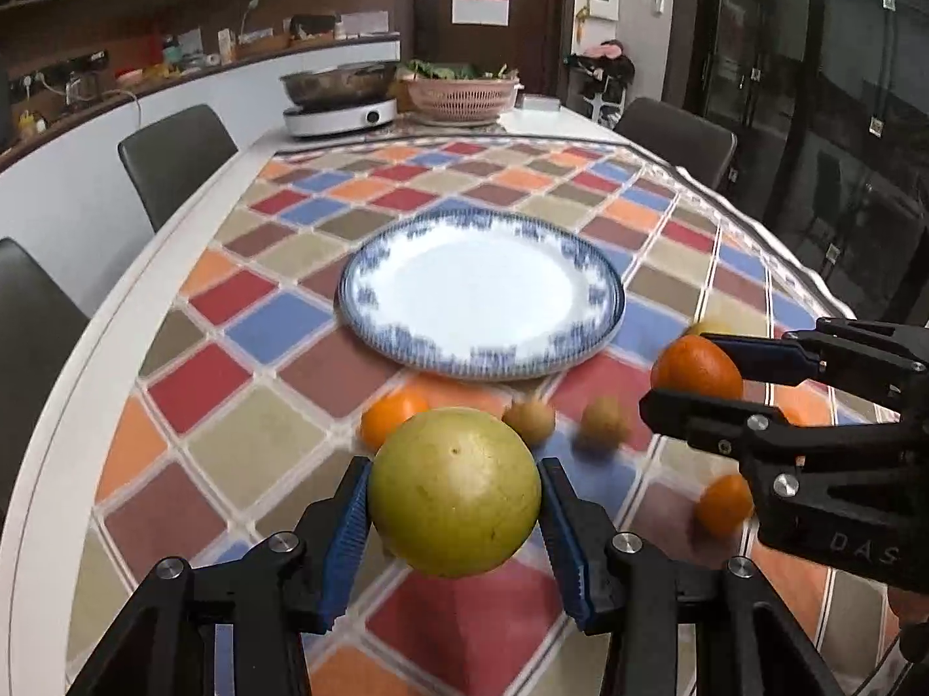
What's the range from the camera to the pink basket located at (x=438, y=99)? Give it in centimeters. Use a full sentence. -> The pink basket located at (x=438, y=99) has a depth from the camera of 66.3cm.
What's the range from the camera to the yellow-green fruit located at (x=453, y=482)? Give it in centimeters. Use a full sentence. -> The yellow-green fruit located at (x=453, y=482) has a depth from the camera of 9.0cm.
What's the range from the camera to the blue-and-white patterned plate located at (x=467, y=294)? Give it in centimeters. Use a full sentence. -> The blue-and-white patterned plate located at (x=467, y=294) has a depth from the camera of 30.1cm.
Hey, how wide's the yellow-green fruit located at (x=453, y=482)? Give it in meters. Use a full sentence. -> Width-wise, the yellow-green fruit located at (x=453, y=482) comes in at 0.044m.
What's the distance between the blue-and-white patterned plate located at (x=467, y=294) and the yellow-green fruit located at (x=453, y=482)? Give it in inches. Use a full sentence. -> The straight-line distance between the blue-and-white patterned plate located at (x=467, y=294) and the yellow-green fruit located at (x=453, y=482) is 8.9in.
